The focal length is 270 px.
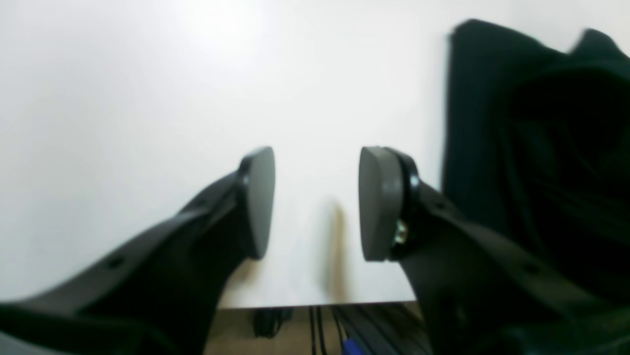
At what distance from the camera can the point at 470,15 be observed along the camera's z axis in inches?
7.47

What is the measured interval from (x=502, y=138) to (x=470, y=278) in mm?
185

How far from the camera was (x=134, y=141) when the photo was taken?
0.13 m

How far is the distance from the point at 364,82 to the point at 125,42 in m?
0.13

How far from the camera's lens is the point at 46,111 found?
0.388 feet

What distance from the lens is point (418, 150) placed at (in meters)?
0.19

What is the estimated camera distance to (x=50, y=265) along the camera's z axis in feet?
0.40

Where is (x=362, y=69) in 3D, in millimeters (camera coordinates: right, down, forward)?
(26, -69, 166)

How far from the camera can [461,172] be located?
197 millimetres

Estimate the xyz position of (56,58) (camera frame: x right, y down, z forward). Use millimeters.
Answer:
(-119, -55, 118)

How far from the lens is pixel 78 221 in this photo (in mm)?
125

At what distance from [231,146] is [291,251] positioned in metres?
0.07

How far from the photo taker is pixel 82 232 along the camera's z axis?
126mm

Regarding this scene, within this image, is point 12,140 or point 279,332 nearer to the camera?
point 12,140

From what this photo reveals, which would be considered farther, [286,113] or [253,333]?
[253,333]

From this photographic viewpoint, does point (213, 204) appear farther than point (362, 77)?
No

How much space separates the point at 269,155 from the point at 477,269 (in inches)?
3.25

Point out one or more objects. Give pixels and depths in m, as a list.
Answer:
- T-shirt [541, 148]: 0.215 m
